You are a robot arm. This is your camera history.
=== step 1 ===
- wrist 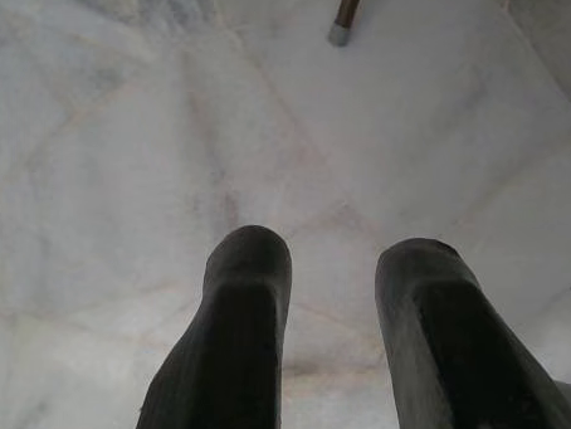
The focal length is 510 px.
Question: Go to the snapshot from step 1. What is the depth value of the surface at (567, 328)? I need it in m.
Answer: 0.599 meters

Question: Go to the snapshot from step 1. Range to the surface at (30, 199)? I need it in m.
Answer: 0.724 meters

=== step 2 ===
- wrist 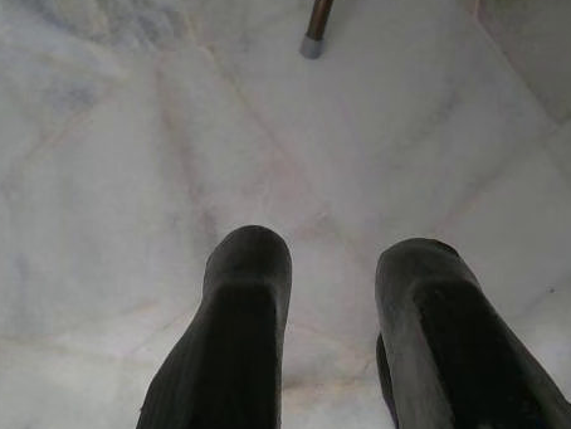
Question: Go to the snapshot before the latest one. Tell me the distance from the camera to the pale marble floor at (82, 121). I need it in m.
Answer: 0.715 meters

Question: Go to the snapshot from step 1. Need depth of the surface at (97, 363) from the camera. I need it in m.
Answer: 0.697 meters

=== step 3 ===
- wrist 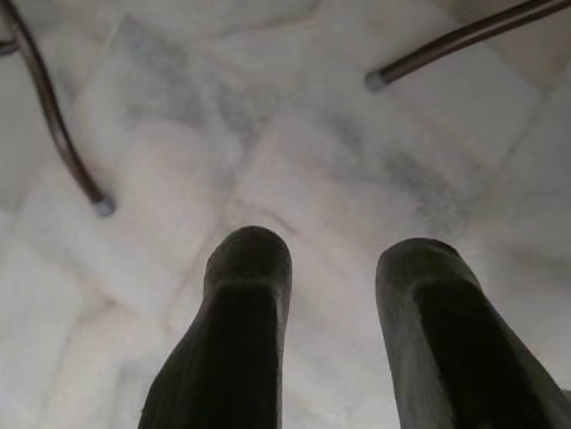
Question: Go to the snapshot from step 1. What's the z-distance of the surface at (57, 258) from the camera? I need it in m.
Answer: 0.713 meters

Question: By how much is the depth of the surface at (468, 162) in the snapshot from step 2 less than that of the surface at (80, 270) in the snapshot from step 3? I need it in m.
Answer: 0.100 meters

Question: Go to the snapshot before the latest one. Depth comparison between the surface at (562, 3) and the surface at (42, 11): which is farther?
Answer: The surface at (42, 11)

